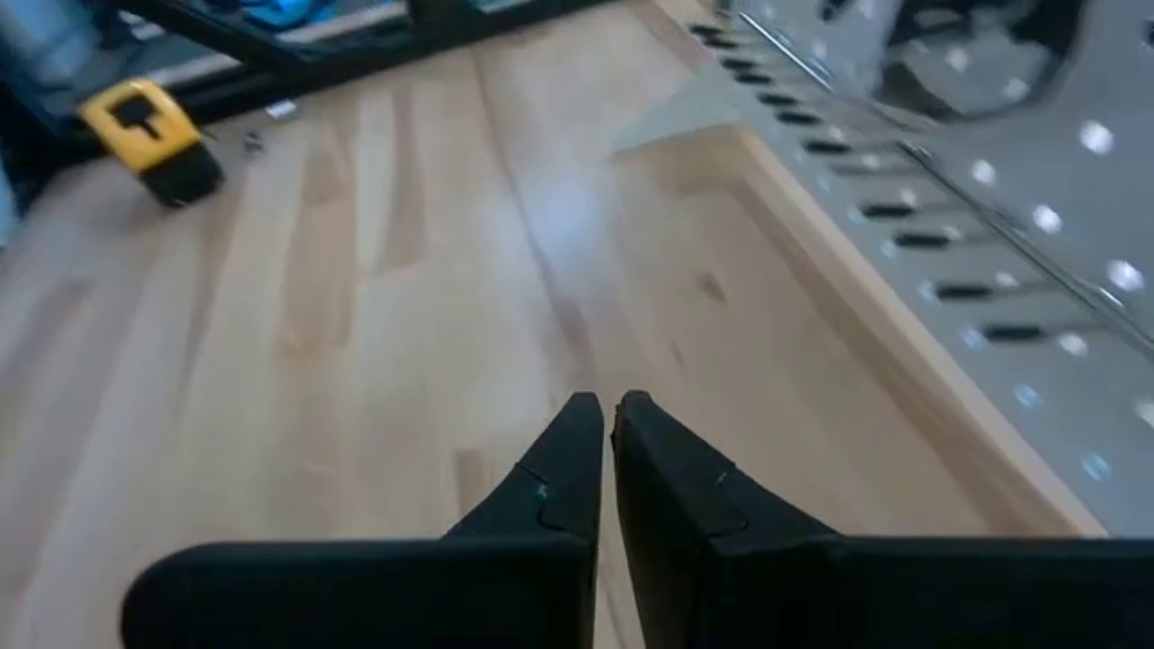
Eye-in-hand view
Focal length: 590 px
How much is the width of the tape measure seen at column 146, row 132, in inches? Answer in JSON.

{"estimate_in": 2.0}

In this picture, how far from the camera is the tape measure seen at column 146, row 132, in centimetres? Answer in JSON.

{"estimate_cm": 38.8}

